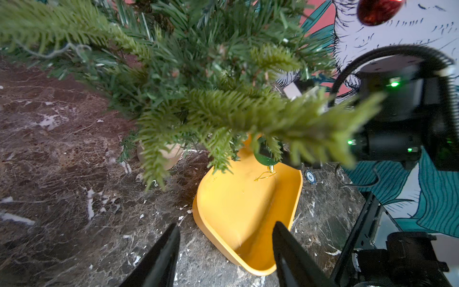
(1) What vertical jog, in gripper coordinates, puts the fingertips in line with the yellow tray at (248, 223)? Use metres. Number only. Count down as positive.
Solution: 0.187
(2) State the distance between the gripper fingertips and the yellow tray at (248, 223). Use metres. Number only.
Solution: 0.240
